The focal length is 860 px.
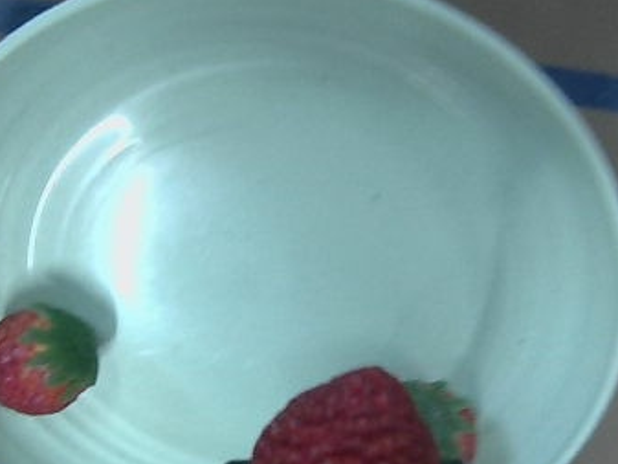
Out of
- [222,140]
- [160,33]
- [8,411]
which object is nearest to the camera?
[160,33]

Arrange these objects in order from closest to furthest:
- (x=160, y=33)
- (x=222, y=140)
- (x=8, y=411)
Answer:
1. (x=160, y=33)
2. (x=222, y=140)
3. (x=8, y=411)

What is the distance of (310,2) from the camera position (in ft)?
0.66

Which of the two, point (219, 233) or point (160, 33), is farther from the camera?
point (219, 233)

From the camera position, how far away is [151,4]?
0.20m

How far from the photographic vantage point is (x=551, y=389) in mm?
248

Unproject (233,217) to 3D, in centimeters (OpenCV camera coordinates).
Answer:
(-2.1, -0.4, 23.6)

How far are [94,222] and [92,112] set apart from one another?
0.107ft

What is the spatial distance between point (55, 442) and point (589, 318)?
0.16 metres

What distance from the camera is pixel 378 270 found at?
0.24 metres

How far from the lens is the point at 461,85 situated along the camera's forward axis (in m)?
0.21

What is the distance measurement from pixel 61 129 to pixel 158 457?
11.1 cm

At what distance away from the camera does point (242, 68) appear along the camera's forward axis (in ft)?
0.71

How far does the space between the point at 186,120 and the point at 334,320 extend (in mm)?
73

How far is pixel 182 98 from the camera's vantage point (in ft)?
0.72

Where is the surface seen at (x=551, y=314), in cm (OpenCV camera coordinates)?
(6.8, 2.3, 24.1)

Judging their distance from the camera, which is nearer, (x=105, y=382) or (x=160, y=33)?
(x=160, y=33)

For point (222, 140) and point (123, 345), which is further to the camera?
point (123, 345)

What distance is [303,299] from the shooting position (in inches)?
9.78

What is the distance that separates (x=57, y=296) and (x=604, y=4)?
0.17 metres

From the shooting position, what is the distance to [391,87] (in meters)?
0.22

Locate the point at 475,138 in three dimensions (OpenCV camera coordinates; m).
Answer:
(0.042, -0.024, 0.223)

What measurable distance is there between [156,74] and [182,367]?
0.297ft
